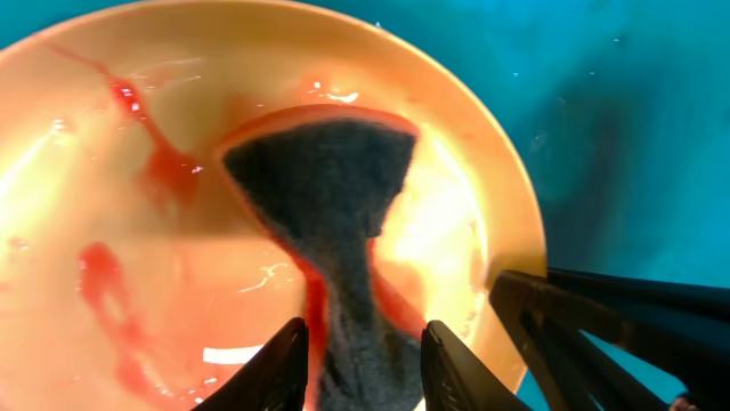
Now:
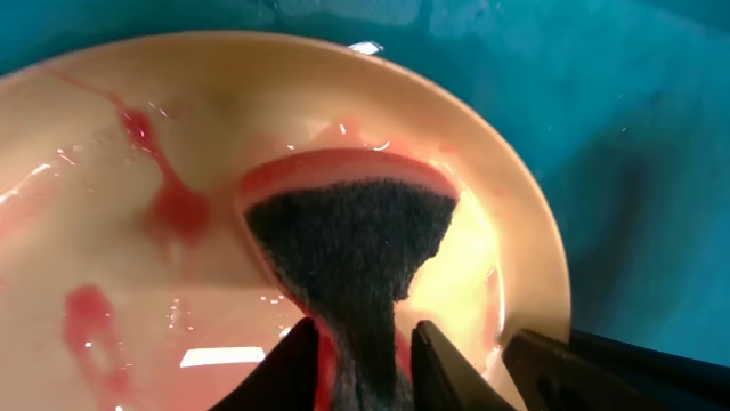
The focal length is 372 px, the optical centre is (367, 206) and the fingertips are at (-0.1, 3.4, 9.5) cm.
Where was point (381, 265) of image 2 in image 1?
[346, 196]
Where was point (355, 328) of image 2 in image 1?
[332, 257]
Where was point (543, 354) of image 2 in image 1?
[522, 289]
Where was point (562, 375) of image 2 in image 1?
[539, 304]
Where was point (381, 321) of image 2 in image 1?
[351, 247]
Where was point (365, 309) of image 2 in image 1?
[337, 238]
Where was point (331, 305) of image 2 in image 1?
[310, 240]
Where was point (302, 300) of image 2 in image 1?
[284, 238]
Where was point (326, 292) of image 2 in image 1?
[304, 228]
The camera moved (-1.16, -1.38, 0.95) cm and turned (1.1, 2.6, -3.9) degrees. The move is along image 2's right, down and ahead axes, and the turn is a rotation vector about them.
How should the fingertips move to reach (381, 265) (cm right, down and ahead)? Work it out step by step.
In image 1: (346, 196)
Lens distortion: small
With the camera's turn undone = (346, 196) rotated by (-1.1, -2.6, 3.9) degrees = (330, 201)
Disparity in y = 201 - 265 = -64 px
Pixels from centre = 201 - 206 = -5 px
Depth = (focal length · move down - pixels from centre · move ahead) / disparity = (372 · (-1.38) - (-5) · 0.95) / (-64) = (-513.36 - (-4.75)) / (-64) = -508.61 / (-64) = 7.9 cm
Right of the camera = (x - centre x) · depth / focal length = (381 - 367) · 7.9 / 372 = 0.3 cm
Down from the camera = (y - centre y) · depth / focal length = (265 - 206) · 7.9 / 372 = 1.3 cm
From the fingertips = (right, down, depth) - fingertips = (0.3, 1.3, 7.9) - (-0.1, 3.4, 9.5) = (0.4, -2.1, -1.6) cm
Between the fingers? no
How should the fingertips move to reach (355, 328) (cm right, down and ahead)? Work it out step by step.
In image 1: (332, 257)
Lens distortion: small
With the camera's turn undone = (332, 257) rotated by (-1.1, -2.6, 3.9) degrees = (311, 261)
Disparity in y = 261 - 328 = -67 px
Pixels from centre = 261 - 206 = 55 px
Depth = (focal length · move down - pixels from centre · move ahead) / disparity = (372 · (-1.38) - 55 · 0.95) / (-67) = (-513.36 - 52.25) / (-67) = -565.61 / (-67) = 8.4 cm
Right of the camera = (x - centre x) · depth / focal length = (355 - 367) · 8.4 / 372 = -0.3 cm
Down from the camera = (y - centre y) · depth / focal length = (328 - 206) · 8.4 / 372 = 2.8 cm
From the fingertips = (right, down, depth) - fingertips = (-0.3, 2.8, 8.4) - (-0.1, 3.4, 9.5) = (-0.2, -0.6, -1.1) cm
Between the fingers? maybe
